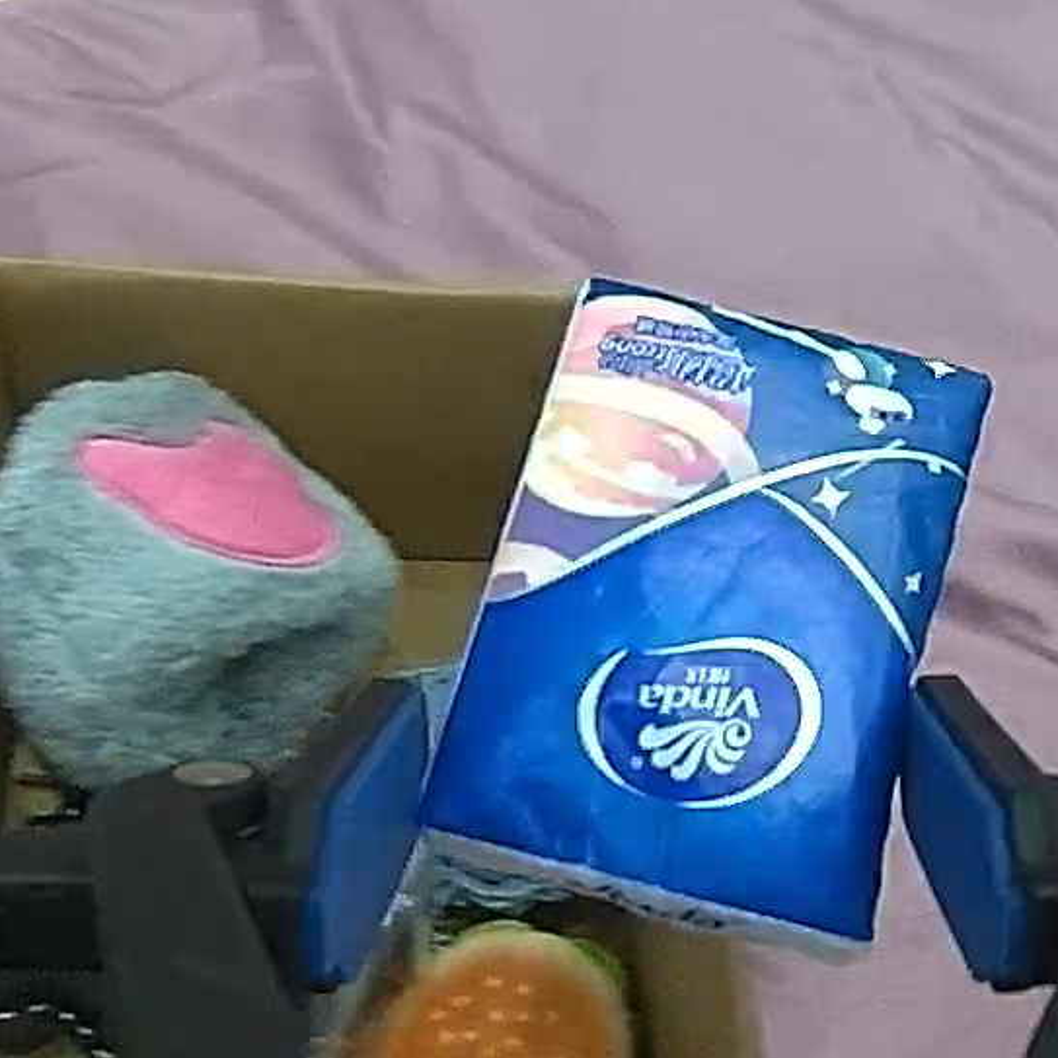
> Scanning the photo from left to right, which object comes up first: the blue Vinda tissue pack or the orange burger-like toy?
The orange burger-like toy
> Which half of the picture would contain the blue Vinda tissue pack, left or right, after a flip that keeps the top and bottom edges where they are?
Left
> Reading the picture as a north-up map, is the blue Vinda tissue pack further north than the orange burger-like toy?
Yes
> If this scene were split into depth-ordered layers for compositing, would the layer for the blue Vinda tissue pack sit below the layer for the orange burger-like toy?
No
> With y pointing up, when moving the mouse from the blue Vinda tissue pack to the orange burger-like toy, is the vertical offset negative or positive?
Negative
